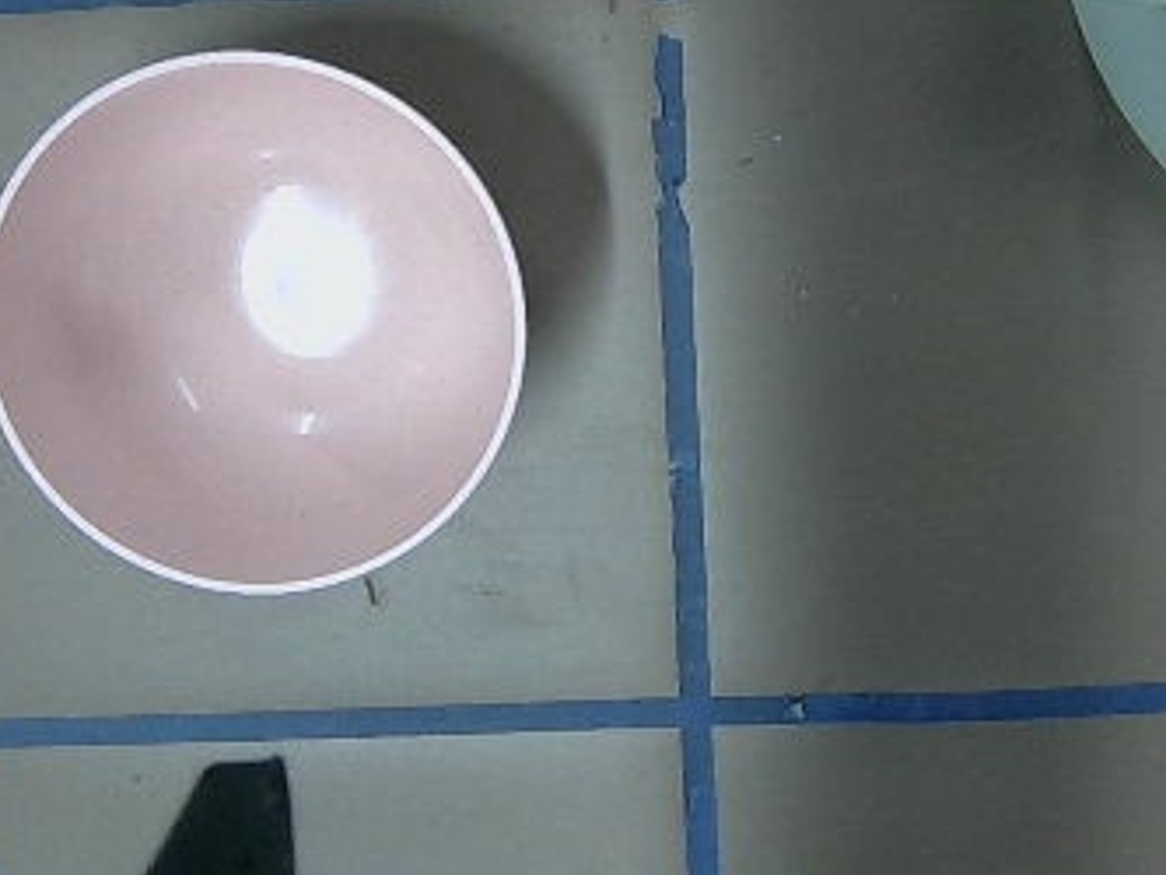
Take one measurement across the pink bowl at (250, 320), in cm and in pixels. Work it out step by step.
Real size ~ 14.8 cm
Opposite edges: (250, 54), (250, 589)
Size in pixels = 589 - 54 = 535 px
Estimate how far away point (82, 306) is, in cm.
47.7
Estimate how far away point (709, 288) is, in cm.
50.2
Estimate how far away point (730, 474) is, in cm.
51.0
